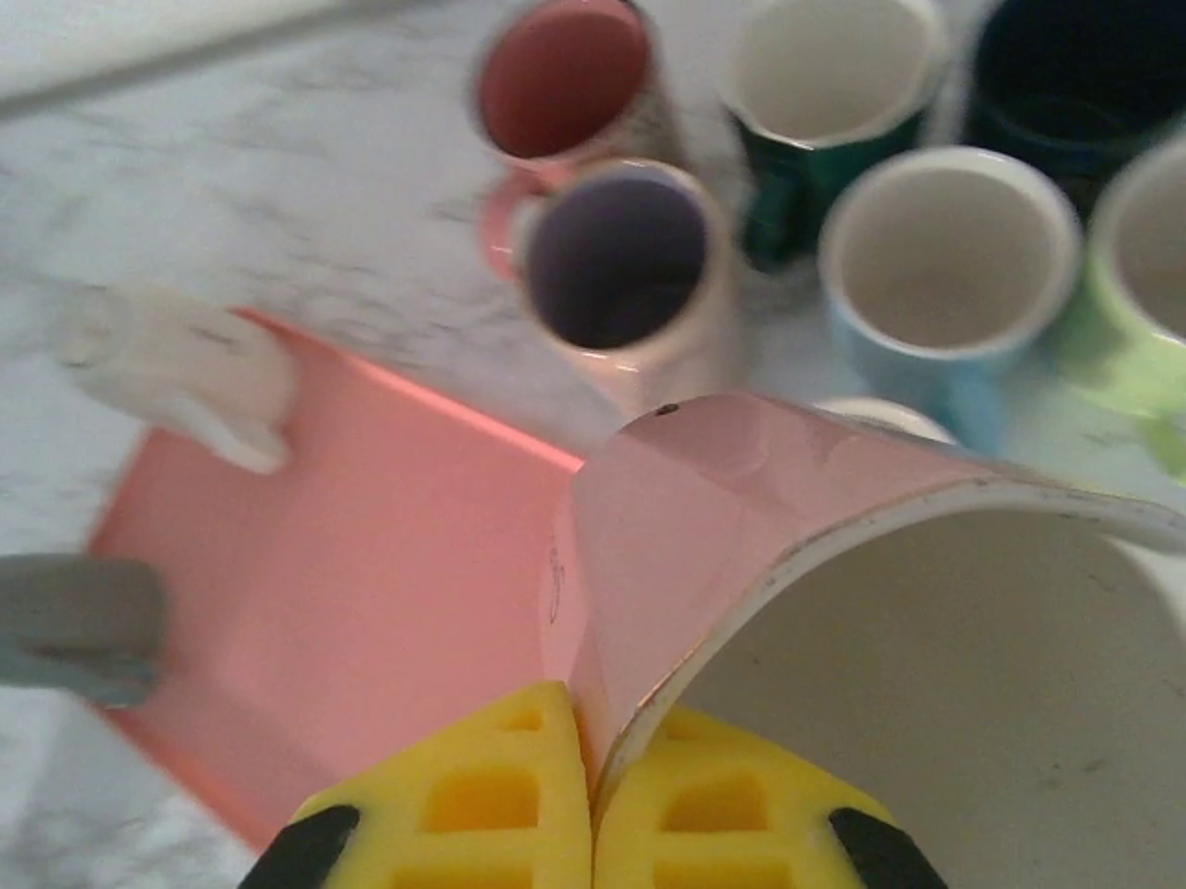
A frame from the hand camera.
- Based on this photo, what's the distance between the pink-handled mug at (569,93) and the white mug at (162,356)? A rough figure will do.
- My estimate is 0.25 m.
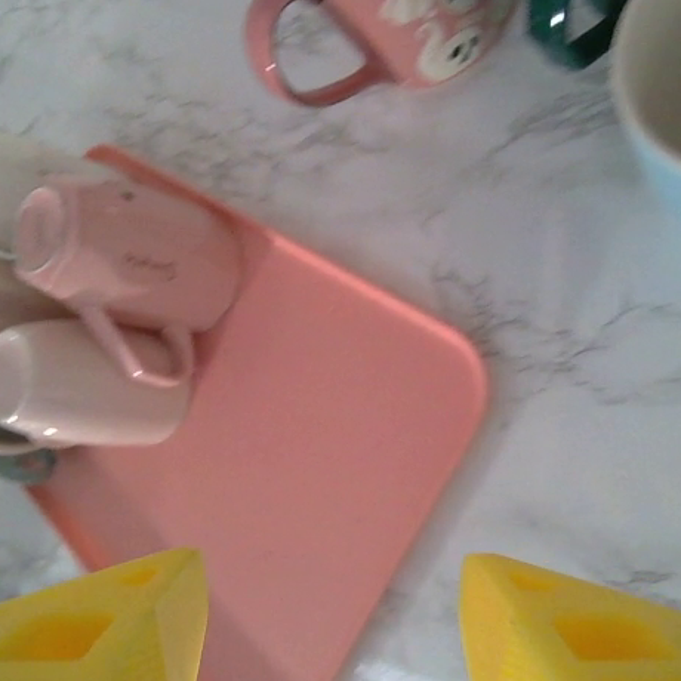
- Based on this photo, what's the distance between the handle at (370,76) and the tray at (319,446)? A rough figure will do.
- My estimate is 0.20 m.
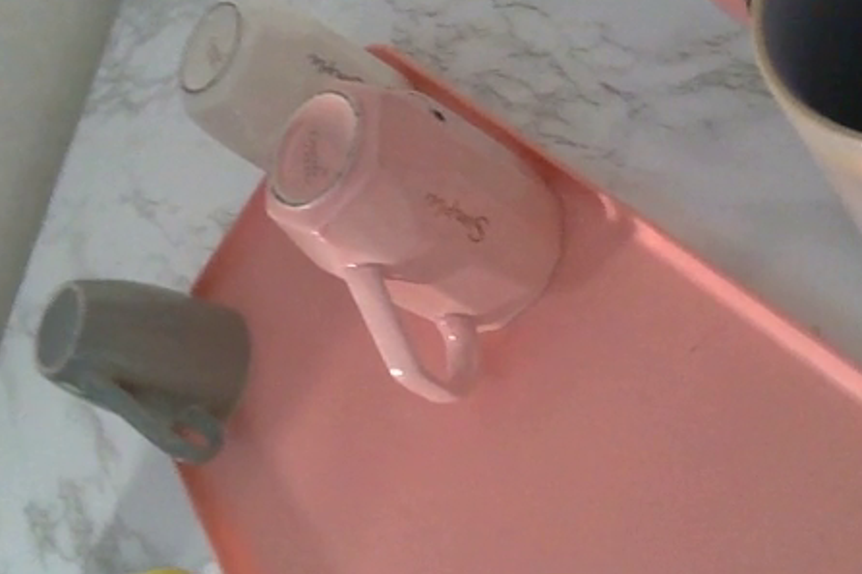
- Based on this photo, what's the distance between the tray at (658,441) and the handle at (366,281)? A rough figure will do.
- My estimate is 0.12 m.
